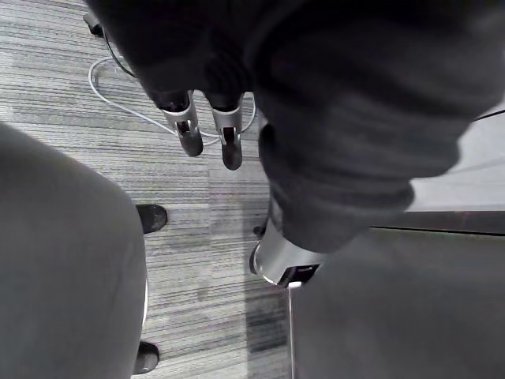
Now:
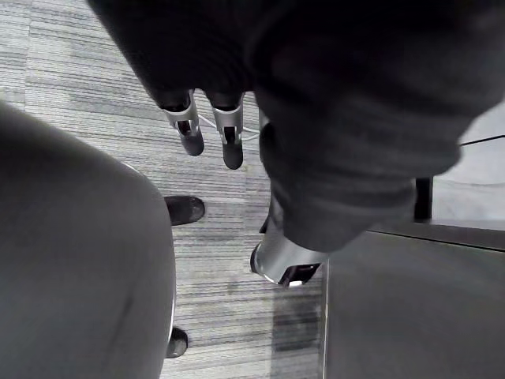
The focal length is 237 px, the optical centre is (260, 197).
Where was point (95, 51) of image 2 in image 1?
[39, 61]
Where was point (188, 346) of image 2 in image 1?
[159, 359]
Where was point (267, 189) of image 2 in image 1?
[231, 193]
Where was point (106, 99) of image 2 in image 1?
[53, 110]
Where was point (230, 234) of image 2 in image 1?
[196, 239]
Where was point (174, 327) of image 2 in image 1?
[143, 341]
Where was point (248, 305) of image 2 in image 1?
[220, 310]
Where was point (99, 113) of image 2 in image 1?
[45, 124]
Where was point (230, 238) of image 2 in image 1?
[196, 244]
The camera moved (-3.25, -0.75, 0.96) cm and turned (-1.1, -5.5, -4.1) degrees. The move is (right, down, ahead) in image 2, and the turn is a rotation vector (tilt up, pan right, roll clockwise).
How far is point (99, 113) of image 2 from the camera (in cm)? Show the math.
Same point in image 1: (45, 124)
Lens distortion: small
Without the rotation = (45, 124) rotated by (1.1, 5.5, 4.1) degrees = (87, 111)
Disparity in x = 87 - 99 = -12 px
Pixels from centre = 87 - 260 = -173 px
Depth = (focal length × move right - pixels from centre × move ahead) / disparity = (237 × (-3.25) - (-173) × 0.96) / (-12) = (-770.25 - (-166.08)) / (-12) = -604.17 / (-12) = 50.3 cm
